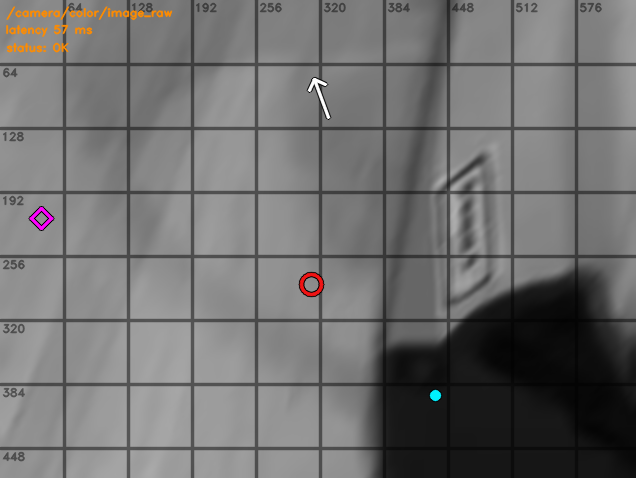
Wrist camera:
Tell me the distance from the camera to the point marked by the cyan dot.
13.3 cm.
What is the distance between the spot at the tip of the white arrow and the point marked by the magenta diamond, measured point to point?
8.5 cm
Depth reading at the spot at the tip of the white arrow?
31.6 cm or so.
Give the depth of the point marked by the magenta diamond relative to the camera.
Roughly 28.2 cm.
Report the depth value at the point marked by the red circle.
Roughly 28.0 cm from the viewpoint.
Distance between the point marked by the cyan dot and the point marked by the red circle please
~14.8 cm
